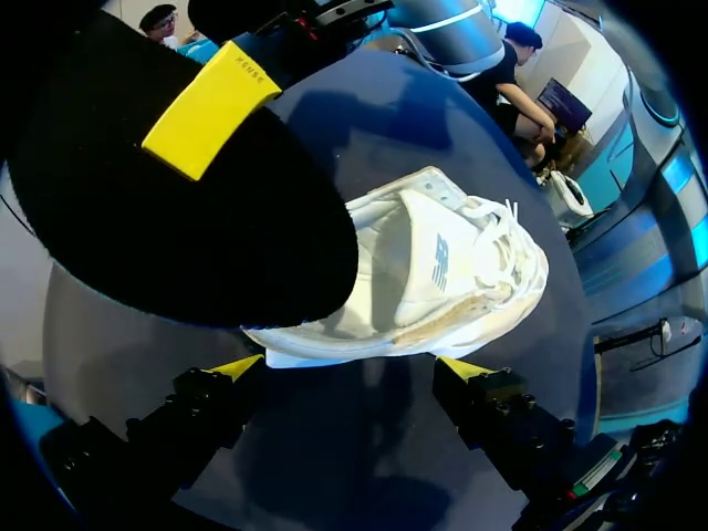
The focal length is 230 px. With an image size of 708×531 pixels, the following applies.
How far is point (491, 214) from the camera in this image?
0.134m

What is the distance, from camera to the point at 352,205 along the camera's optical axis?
5.23 inches

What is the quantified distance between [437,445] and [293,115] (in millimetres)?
462

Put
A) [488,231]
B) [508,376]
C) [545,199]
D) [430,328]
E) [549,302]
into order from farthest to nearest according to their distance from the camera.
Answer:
[545,199] → [549,302] → [488,231] → [430,328] → [508,376]

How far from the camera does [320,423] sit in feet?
0.519

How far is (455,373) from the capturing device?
0.279ft

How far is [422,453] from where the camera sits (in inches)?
6.05

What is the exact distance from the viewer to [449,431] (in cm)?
16.3

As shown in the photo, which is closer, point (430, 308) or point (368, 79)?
point (430, 308)

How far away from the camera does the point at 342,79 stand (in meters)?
0.388

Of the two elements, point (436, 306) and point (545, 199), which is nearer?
point (436, 306)

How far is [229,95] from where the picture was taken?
0.045 m

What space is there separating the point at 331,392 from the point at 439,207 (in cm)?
15.6

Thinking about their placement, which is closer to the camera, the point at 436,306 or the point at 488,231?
the point at 436,306

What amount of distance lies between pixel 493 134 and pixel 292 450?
61.8 cm

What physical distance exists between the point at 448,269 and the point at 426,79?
663 millimetres

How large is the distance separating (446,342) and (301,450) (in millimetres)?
144

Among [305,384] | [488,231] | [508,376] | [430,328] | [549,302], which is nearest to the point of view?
[508,376]

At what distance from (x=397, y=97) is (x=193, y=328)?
1.662 feet

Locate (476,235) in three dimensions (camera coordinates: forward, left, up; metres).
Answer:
(0.139, -0.083, 0.024)

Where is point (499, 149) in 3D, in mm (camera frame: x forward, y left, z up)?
(351, -293, 240)

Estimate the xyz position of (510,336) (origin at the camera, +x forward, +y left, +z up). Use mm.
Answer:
(205, -173, -72)

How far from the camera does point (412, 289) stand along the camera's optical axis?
9.5 centimetres
